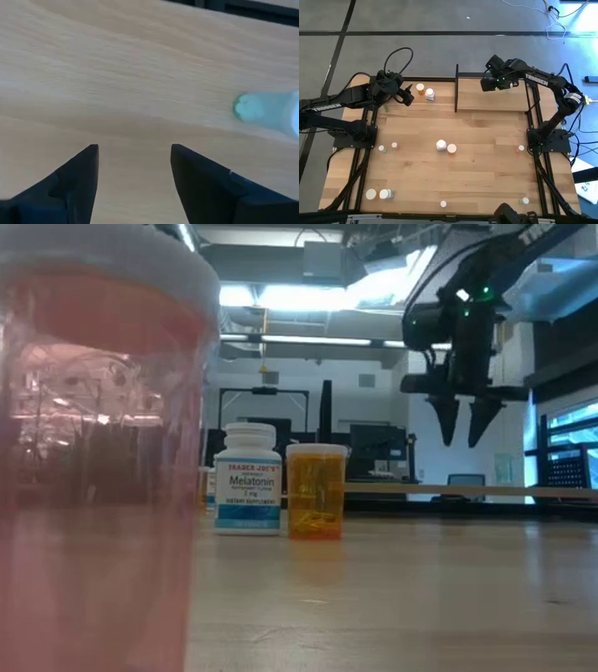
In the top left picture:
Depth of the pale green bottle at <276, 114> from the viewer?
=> 5 inches
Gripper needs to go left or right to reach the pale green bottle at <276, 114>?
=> Right
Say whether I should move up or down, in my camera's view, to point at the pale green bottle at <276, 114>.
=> Up
